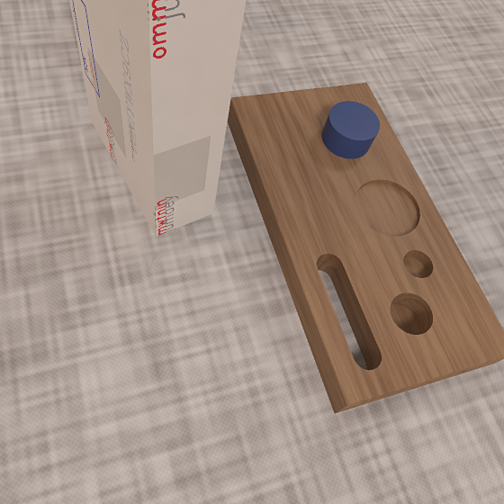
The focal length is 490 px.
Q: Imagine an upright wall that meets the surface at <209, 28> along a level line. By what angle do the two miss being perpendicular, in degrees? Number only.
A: 90
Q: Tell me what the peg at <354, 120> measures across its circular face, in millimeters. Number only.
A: 28
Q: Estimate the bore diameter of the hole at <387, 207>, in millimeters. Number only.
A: 36
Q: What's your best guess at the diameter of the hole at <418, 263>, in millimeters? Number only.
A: 16
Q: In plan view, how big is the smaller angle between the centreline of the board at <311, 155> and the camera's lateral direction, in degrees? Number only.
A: 73
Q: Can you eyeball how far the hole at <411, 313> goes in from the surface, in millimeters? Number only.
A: 14
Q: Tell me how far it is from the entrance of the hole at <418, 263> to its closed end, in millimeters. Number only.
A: 7
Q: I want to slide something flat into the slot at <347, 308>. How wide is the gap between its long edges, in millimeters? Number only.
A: 13
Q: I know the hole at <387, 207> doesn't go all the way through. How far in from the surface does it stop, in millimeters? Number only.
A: 3
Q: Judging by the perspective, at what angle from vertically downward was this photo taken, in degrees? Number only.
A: 30
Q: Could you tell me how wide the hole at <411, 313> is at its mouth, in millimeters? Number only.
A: 21
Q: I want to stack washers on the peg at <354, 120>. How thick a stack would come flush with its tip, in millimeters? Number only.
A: 15
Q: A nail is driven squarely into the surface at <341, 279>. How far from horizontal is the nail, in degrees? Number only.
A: 0
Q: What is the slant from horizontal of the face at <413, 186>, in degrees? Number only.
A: 0
